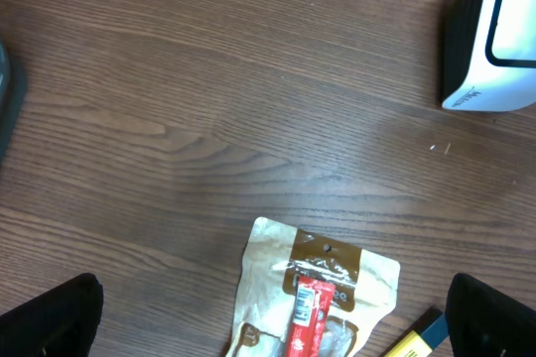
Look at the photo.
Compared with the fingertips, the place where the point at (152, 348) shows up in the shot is lower.
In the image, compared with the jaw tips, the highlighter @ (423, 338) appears lower.
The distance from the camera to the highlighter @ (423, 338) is 0.313 metres.
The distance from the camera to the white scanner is 0.270 metres.
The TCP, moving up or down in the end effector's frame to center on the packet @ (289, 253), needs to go 0.132 metres down.
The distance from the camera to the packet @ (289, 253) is 0.315 metres.
